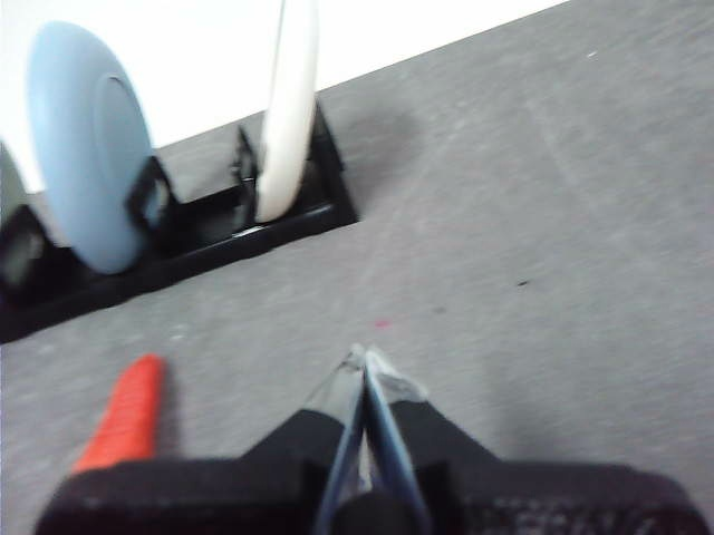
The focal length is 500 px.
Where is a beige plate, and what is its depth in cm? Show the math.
Location: (288, 106)
Opposite edges: (266, 108), (314, 115)
Size in pixels = √((314 - 266)² + (115 - 108)²) = 49 px
True size ≈ 3.3 cm
Distance from the camera = focal length × true size / size in pixels = 500 × 3.3 / 49 = 33.7 cm
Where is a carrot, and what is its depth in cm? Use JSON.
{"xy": [126, 416], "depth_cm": 29.6}
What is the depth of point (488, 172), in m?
0.420
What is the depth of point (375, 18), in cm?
68.3
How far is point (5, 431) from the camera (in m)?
0.330
